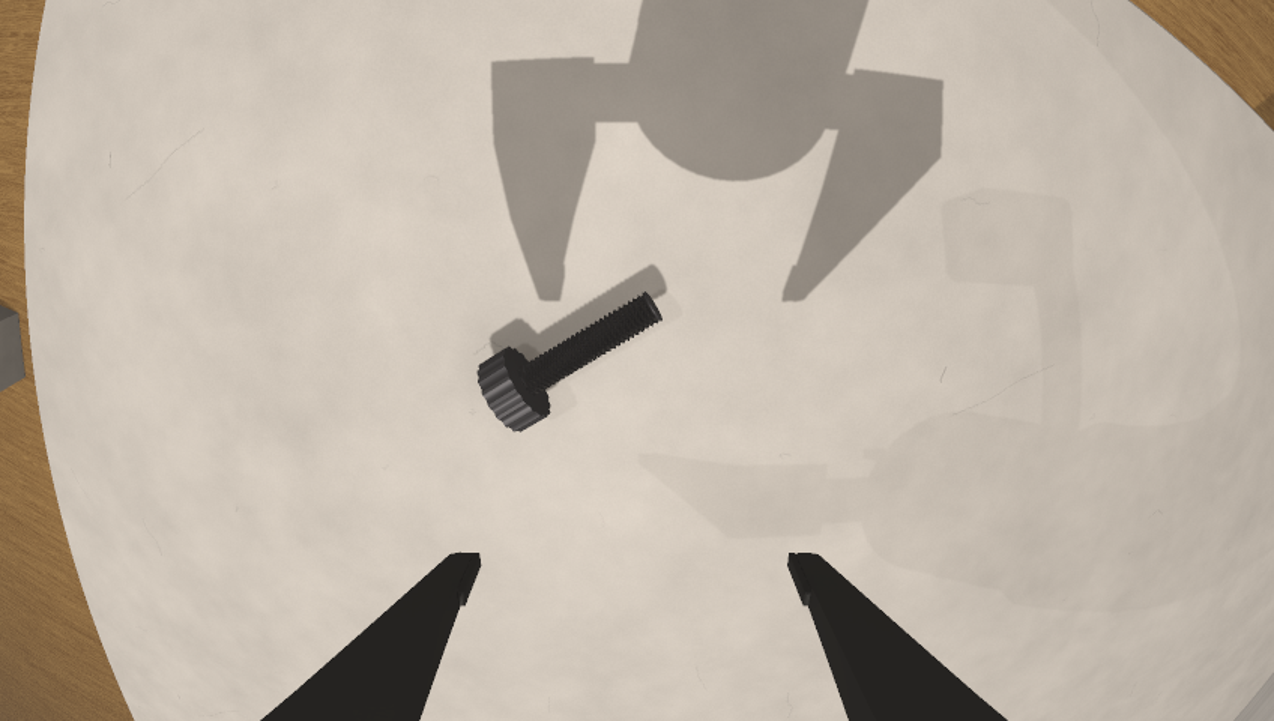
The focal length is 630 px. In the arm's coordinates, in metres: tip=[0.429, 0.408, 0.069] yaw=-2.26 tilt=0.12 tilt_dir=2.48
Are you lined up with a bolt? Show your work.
Bolt: at (526, 382)
Spot straight below the gripper: (633, 397)
Gap right in the picture ≈ -0.037 m
Gap up in the picture ≈ 0.015 m
Picture right, in the arm's axes = (cos(yaw), sin(yaw)) = (cos(-2.26), sin(-2.26)) = (-0.636, -0.772)
Picture up, in the arm's axes = (-sin(yaw), cos(yaw)) = (0.772, -0.636)
Move = gap right × picture right + gap up × picture up = -0.037 × (-0.636, -0.772) + 0.015 × (0.772, -0.636) = (0.035, 0.019) m
Target = tip + move = (0.429, 0.408) + (0.035, 0.019) = (0.464, 0.427) m
Distance to move = √(0.035² + 0.019²) = 0.040 m
Lined up (within 0.02 m)? 0.040 ≥ 0.02, so no
